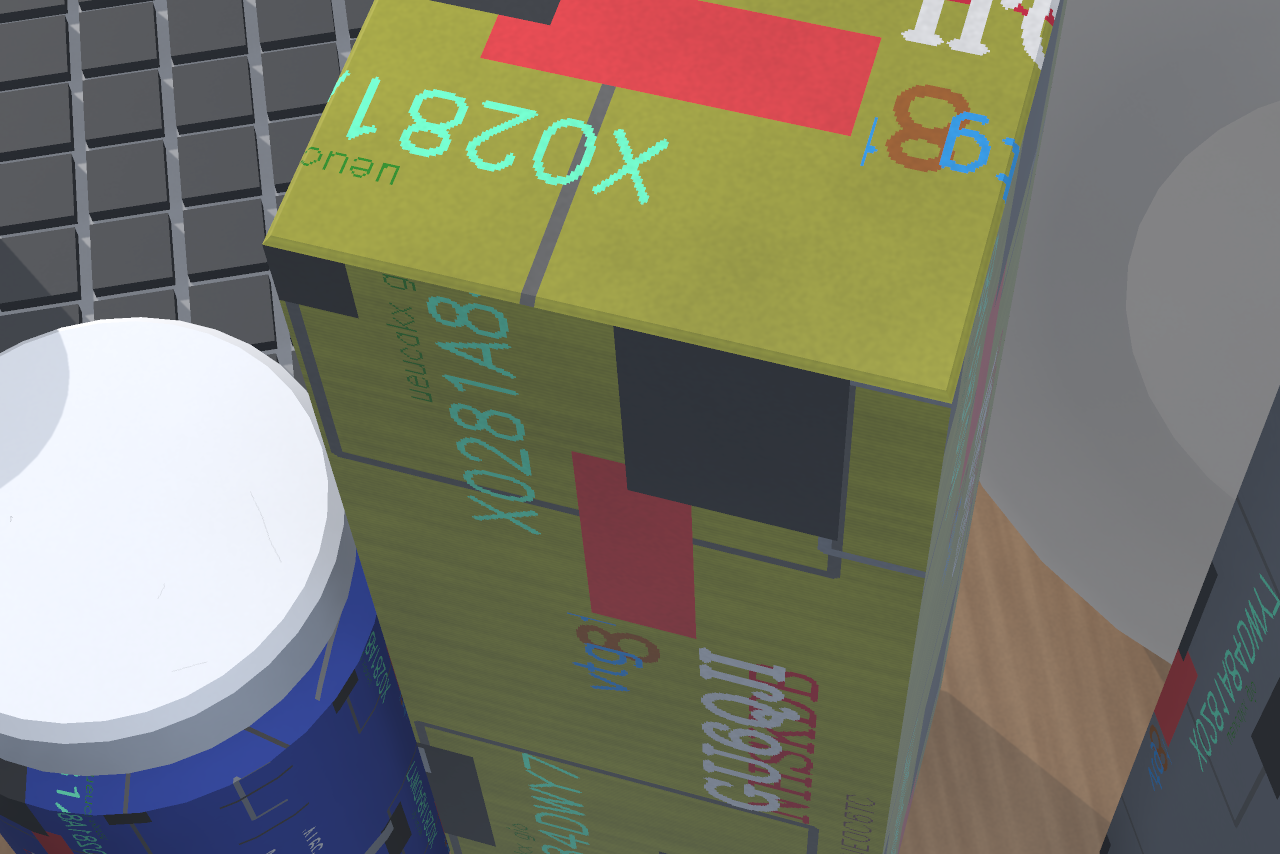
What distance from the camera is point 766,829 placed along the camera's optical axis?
33.1 cm

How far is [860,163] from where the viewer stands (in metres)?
0.233

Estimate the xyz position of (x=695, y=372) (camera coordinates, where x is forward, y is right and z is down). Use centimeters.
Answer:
(22.8, 0.6, -0.5)

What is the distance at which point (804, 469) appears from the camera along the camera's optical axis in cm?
23.8

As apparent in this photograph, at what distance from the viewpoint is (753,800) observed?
32.3cm

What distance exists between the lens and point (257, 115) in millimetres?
484

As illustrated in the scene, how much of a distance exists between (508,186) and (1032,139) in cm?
6.3

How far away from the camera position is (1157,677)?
0.426 metres

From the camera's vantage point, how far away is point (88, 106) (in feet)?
1.584

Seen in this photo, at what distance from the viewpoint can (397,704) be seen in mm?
348

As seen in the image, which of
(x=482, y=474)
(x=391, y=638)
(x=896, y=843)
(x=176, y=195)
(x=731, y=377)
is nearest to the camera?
(x=731, y=377)

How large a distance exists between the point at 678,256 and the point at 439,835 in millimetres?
193

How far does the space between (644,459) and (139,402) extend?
0.337 feet

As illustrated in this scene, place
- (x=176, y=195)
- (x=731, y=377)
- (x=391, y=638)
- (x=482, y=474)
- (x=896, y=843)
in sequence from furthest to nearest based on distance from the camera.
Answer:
(x=176, y=195)
(x=896, y=843)
(x=391, y=638)
(x=482, y=474)
(x=731, y=377)

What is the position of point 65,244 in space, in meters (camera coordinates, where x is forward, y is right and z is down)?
(0.465, -0.116, -0.037)

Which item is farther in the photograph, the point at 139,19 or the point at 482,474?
the point at 139,19

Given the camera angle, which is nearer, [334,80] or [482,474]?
[482,474]

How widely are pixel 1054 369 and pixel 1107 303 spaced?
0.078 feet

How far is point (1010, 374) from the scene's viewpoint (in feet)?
1.452

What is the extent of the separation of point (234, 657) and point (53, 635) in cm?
2.5

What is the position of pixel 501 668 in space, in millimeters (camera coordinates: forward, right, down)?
(308, -19, 32)

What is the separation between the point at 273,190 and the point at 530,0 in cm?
23.7
